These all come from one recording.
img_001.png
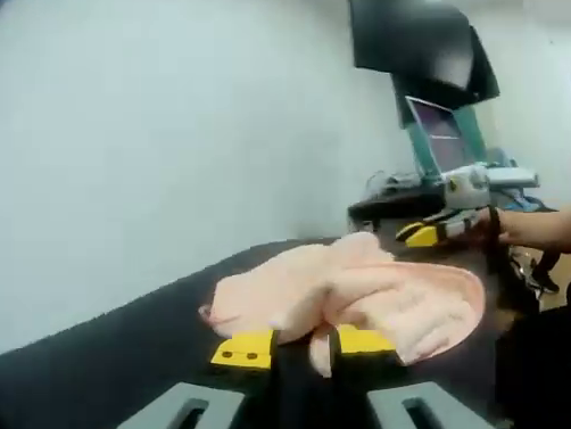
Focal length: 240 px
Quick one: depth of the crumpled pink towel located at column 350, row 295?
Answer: 18.9 cm.
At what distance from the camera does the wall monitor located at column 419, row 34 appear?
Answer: The wall monitor located at column 419, row 34 sits about 47.4 cm away.
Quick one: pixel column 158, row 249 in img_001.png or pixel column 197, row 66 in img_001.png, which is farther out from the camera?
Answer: My answer is pixel column 197, row 66 in img_001.png.
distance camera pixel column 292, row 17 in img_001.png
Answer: Roughly 104.8 cm.
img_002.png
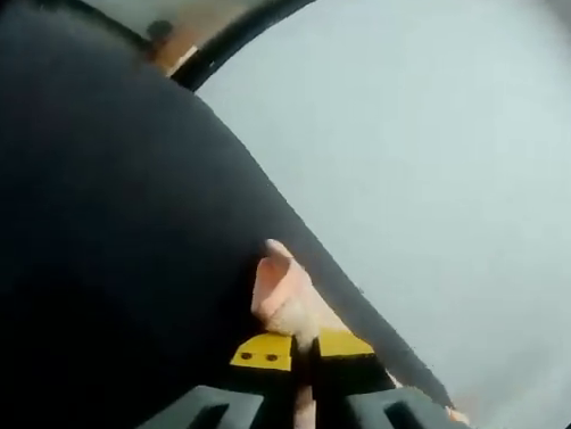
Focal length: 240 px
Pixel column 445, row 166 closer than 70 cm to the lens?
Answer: Yes
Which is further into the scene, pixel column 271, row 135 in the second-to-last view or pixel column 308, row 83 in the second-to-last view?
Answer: I'd go with pixel column 308, row 83 in the second-to-last view.
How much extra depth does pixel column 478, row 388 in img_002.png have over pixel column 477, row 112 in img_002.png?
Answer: It's 12.3 cm farther away.
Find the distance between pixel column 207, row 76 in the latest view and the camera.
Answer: About 52.5 cm.
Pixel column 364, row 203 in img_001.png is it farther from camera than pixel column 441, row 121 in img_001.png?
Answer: Yes
